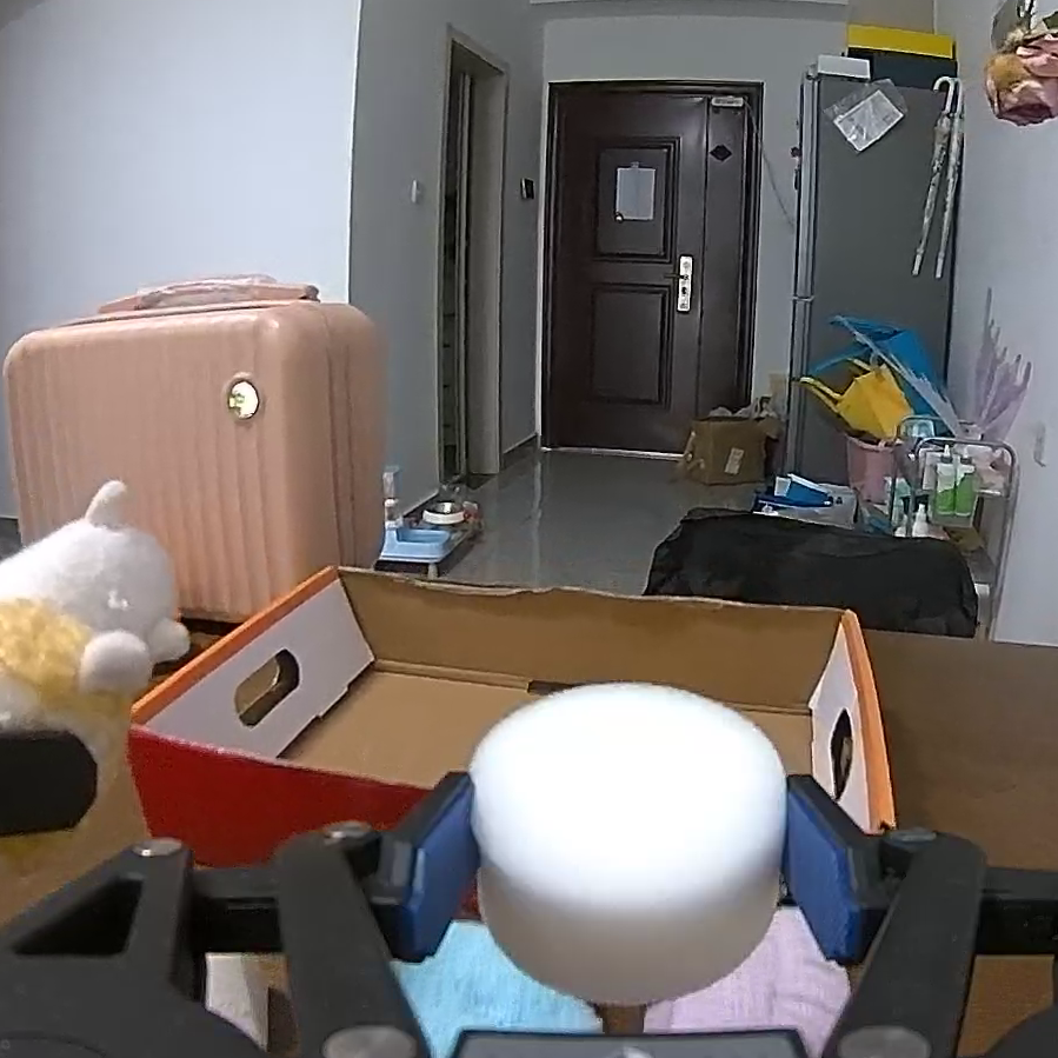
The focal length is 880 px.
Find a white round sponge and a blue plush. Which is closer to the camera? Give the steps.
White round sponge: at (625, 807), depth: about 12.4 cm
Blue plush: at (467, 989), depth: about 25.7 cm
Depths: 12.4 < 25.7
Closer: white round sponge
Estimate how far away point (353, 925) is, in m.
0.08
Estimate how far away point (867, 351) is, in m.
2.62
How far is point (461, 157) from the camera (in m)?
3.52
